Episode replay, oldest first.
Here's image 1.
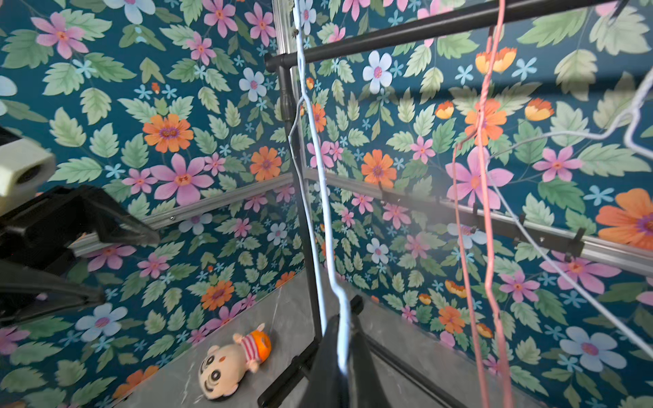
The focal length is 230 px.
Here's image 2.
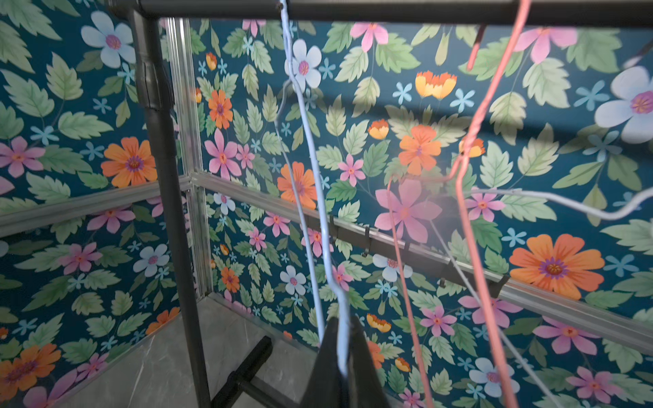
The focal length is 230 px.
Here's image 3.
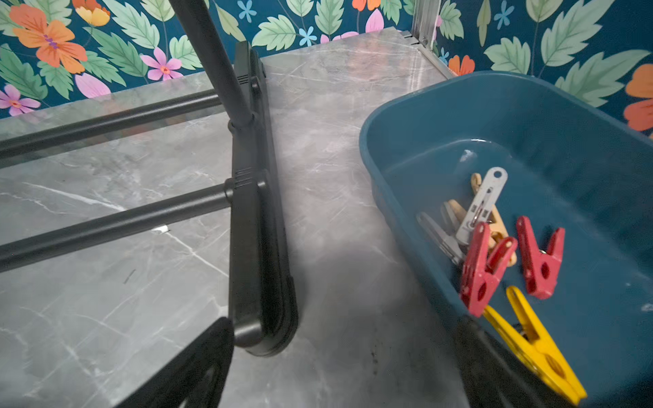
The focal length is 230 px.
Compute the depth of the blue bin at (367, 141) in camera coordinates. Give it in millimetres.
174
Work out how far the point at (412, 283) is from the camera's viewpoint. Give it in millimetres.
168
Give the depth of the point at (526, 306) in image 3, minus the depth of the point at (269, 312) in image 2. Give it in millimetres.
-567
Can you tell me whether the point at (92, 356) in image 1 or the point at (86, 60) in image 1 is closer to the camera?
point at (86, 60) in image 1
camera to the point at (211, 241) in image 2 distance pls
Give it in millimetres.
736
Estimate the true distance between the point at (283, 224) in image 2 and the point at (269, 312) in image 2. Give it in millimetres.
305
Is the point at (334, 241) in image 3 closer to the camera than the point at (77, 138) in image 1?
yep
